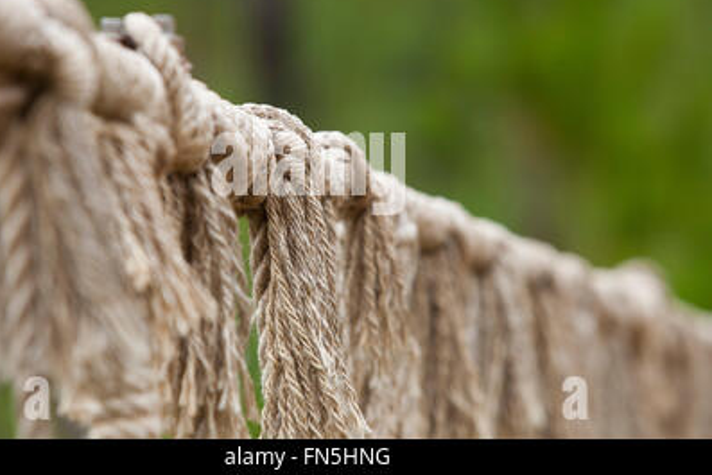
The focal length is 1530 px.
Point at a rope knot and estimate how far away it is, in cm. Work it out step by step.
Location: (178, 94)
Opposite edges: (142, 13), (203, 162)
Size in pixels = √((203 − 142)² + (162 − 13)²) = 161 px
Actual size ≈ 8.5 cm
Depth = focal length × actual size ÷ size in pixels = 1530 × 8.5 ÷ 161 = 80.8 cm
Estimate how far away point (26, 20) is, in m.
0.675
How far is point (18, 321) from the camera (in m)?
0.677
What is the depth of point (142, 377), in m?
0.694
